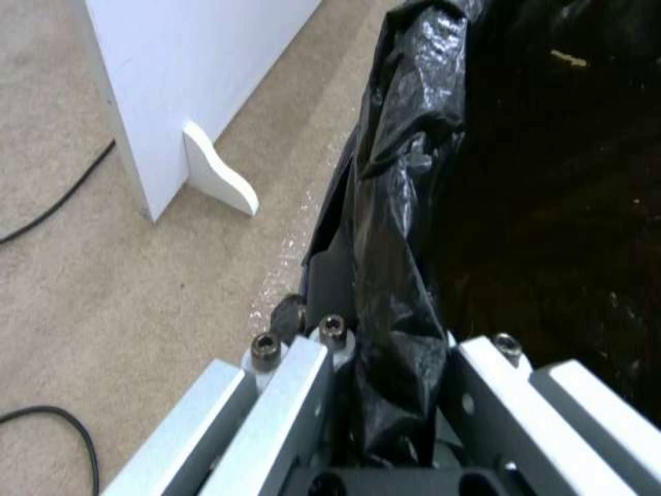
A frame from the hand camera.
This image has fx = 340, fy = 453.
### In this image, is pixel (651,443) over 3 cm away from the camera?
yes

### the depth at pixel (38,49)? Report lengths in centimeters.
75.2

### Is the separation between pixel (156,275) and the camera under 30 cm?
no

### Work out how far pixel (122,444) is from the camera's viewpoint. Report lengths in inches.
17.5

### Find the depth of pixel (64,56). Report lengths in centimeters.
75.7

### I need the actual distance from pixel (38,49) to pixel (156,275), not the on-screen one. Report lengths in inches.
21.9

